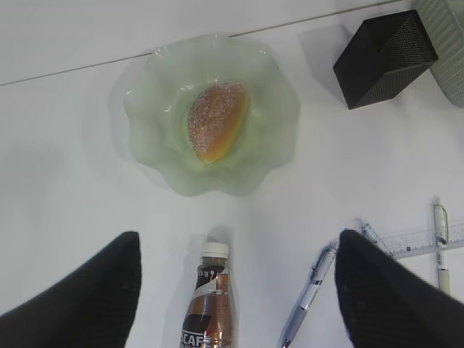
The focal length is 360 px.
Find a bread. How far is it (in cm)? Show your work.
Pixel: (216, 112)
Edge pixels: (201, 160), (227, 83)
Span in pixels = sqrt((227 - 201)^2 + (160 - 83)^2) = 81 px
Actual span ≈ 10.3 cm
Depth = focal length * actual span / span in pixels = 360 * 10.3 / 81 = 45.8 cm
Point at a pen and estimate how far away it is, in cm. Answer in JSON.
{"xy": [324, 259], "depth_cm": 45.4}
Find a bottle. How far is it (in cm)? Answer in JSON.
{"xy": [206, 328], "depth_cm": 37.9}
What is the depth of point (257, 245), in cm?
45.9
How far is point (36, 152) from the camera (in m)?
0.468
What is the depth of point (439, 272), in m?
0.463
